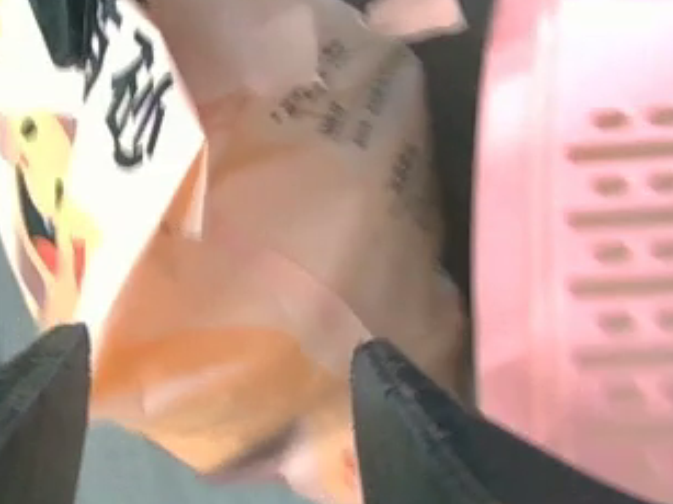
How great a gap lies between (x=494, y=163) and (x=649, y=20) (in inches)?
1.63

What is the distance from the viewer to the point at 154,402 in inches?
8.07

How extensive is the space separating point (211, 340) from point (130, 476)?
174 mm

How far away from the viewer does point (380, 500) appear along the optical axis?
0.400 ft

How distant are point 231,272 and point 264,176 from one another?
2.5 cm

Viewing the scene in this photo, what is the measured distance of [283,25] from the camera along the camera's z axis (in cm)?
20.3

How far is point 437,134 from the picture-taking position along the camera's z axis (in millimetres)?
302

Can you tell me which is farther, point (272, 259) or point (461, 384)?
point (461, 384)

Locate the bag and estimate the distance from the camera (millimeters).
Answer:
(297, 182), 215 millimeters

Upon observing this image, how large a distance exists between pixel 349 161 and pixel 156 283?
2.54 inches

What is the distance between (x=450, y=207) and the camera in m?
0.294

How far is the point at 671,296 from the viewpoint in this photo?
0.162 meters

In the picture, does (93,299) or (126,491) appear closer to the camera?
(93,299)

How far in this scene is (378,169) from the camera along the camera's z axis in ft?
0.775

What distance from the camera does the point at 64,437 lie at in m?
0.127

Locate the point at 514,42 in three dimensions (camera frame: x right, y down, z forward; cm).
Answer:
(3.8, -4.5, 19.1)

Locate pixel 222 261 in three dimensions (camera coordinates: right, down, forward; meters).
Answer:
(-0.027, 0.002, 0.202)

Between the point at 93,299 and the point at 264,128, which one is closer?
the point at 93,299
